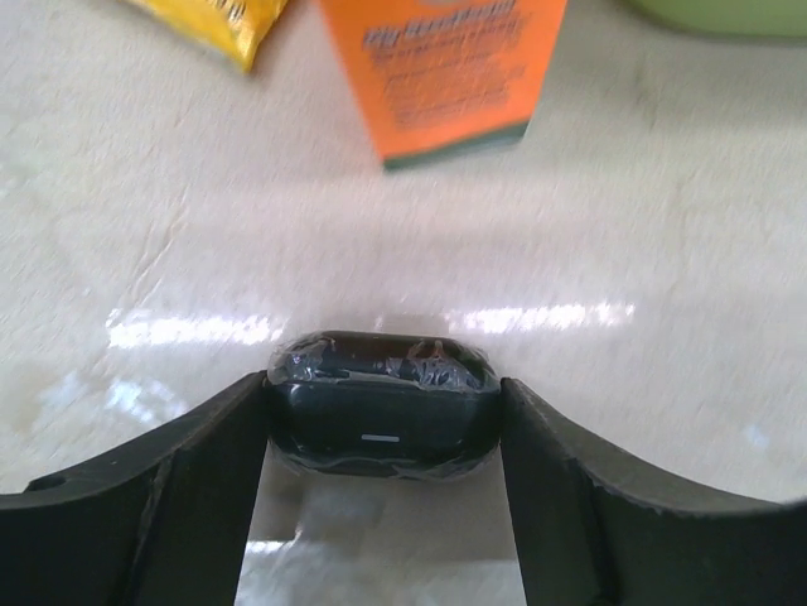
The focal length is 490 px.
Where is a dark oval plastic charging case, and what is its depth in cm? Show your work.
Position in the image: (366, 404)
Edges: (380, 475), (388, 335)
Apparent size = sqrt((388 - 380)^2 + (475 - 335)^2) = 140 px
Real size ≈ 3.7 cm
Distance from the camera = focal length * real size / apparent size = 490 * 3.7 / 140 = 12.9 cm
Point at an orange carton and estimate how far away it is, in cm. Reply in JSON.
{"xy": [447, 72], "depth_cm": 10.6}
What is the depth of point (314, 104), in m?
0.16
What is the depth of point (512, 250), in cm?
15.6
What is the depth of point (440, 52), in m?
0.10
